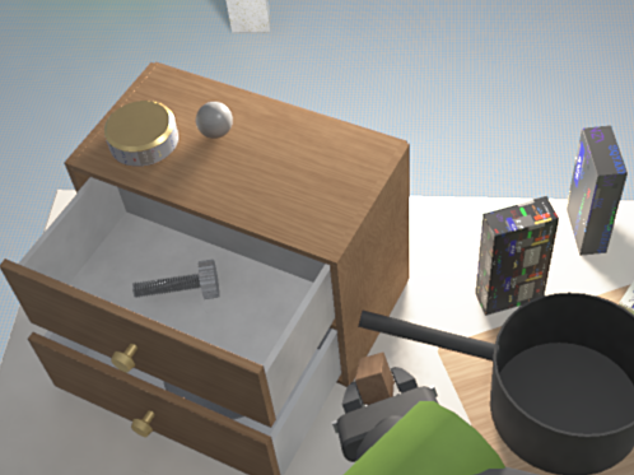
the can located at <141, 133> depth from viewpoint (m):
1.2
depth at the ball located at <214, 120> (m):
1.2
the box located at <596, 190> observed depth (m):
1.3
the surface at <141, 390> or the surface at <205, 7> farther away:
surface at <205, 7>
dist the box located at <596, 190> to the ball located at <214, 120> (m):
0.5
